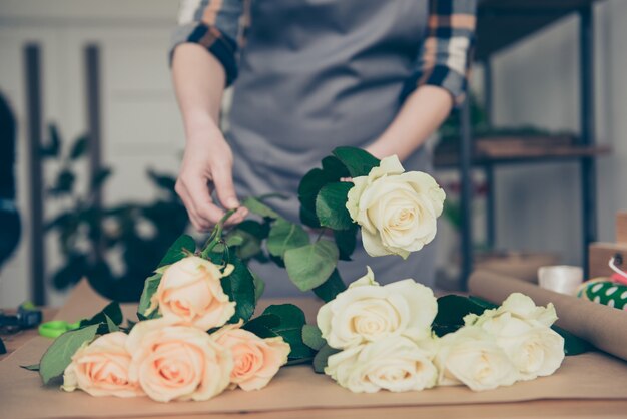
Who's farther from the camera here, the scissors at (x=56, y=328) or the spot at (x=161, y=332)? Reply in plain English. The scissors at (x=56, y=328).
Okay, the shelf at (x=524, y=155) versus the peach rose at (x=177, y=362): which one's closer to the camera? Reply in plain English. It looks like the peach rose is nearer.
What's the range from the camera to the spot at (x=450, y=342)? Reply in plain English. Roughly 33in from the viewpoint.
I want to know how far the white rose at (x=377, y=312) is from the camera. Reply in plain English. About 32in from the camera.
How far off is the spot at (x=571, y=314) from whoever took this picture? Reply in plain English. About 39in from the camera.
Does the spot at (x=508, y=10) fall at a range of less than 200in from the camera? yes
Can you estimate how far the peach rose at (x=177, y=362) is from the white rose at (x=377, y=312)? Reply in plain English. Estimated: 6in.
